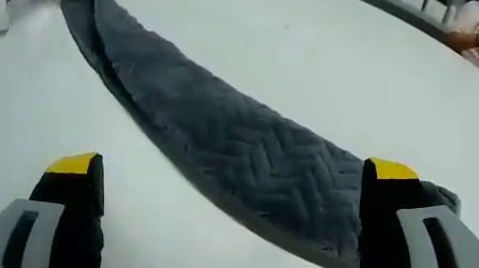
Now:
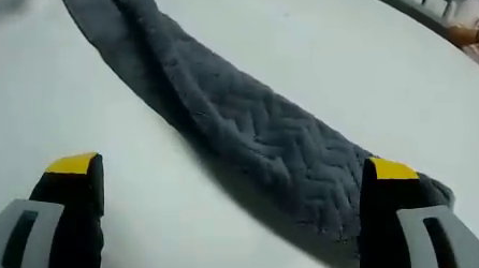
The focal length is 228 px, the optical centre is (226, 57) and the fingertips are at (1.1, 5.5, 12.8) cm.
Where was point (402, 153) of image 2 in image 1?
[402, 156]
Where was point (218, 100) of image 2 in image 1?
[220, 127]
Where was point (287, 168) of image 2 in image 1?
[287, 184]
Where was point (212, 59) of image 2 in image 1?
[213, 84]
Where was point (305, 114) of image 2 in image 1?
[316, 138]
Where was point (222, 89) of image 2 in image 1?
[228, 118]
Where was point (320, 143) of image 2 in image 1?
[332, 166]
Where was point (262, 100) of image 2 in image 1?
[271, 126]
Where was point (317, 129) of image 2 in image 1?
[327, 151]
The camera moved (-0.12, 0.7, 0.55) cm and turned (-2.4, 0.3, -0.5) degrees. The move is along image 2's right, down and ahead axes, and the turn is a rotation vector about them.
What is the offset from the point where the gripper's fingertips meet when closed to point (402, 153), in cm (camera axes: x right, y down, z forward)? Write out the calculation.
In image 1: (402, 156)
Lens distortion: too large to triangulate
Depth ≈ 18.5 cm
Right of the camera ≈ 20.0 cm
Down from the camera ≈ 11.1 cm
From the fingertips = (right, down, depth) - fingertips = (20.0, 11.1, 18.5) - (1.1, 5.5, 12.8) = (18.9, 5.6, 5.7) cm
Between the fingers? no
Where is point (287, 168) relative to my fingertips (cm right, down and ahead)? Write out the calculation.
In image 1: (287, 184)
Lens distortion: too large to triangulate
Depth ≈ 14.2 cm
Right of the camera ≈ 4.2 cm
Down from the camera ≈ 7.8 cm
From the fingertips = (right, down, depth) - fingertips = (4.2, 7.8, 14.2) - (1.1, 5.5, 12.8) = (3.1, 2.3, 1.4) cm
Between the fingers? no
